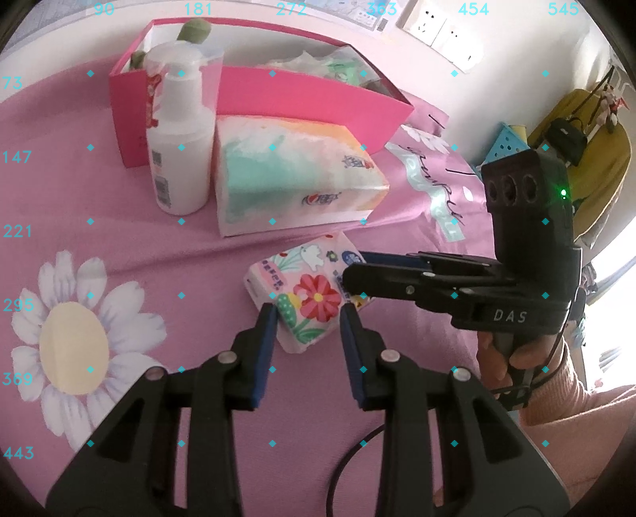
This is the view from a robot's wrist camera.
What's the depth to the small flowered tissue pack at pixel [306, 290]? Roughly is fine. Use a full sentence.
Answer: The range from the camera to the small flowered tissue pack at pixel [306, 290] is 13 centimetres.
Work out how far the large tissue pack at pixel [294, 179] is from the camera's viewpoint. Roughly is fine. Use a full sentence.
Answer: The camera is separated from the large tissue pack at pixel [294, 179] by 14 centimetres.
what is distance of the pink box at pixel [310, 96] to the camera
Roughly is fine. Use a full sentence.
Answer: The distance between the lens and the pink box at pixel [310, 96] is 17 centimetres.
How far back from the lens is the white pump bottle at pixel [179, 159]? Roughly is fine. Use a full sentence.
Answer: The scene depth at the white pump bottle at pixel [179, 159] is 12 centimetres.
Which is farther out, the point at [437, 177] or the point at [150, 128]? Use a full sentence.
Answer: Seen from the camera, of the point at [437, 177] and the point at [150, 128] the further one is the point at [437, 177].
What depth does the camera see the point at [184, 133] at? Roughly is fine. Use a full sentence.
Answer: The photo places the point at [184, 133] at a depth of 11 centimetres.
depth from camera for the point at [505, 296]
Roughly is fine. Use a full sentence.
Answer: The point at [505, 296] has a depth from the camera of 8 centimetres.
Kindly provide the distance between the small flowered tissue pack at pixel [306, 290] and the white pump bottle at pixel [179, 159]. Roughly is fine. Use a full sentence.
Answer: The white pump bottle at pixel [179, 159] lies at a distance from the small flowered tissue pack at pixel [306, 290] of about 11 centimetres.
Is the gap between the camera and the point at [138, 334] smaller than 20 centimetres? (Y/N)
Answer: Y.
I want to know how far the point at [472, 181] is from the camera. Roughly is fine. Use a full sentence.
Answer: In this image, the depth of the point at [472, 181] is roughly 40 centimetres.
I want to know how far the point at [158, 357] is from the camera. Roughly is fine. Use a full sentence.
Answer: The distance from the camera to the point at [158, 357] is 11 centimetres.
